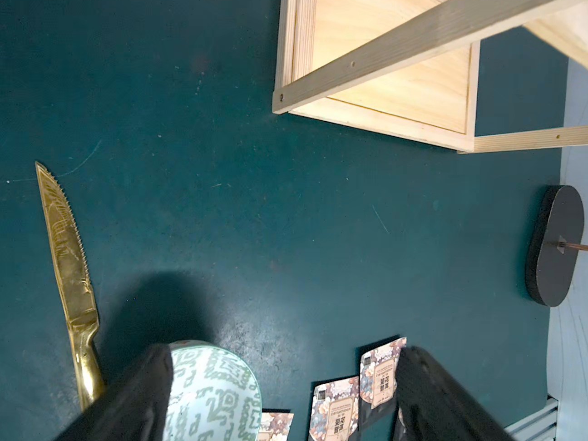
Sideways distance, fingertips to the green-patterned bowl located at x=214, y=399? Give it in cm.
left by 6.0
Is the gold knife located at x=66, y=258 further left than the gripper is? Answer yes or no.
Yes.
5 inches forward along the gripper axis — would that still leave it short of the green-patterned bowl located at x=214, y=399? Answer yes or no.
No.
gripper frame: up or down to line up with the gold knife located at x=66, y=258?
down
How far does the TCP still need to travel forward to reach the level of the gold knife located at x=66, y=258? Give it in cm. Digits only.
11.2
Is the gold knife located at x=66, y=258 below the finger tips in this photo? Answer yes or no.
No.
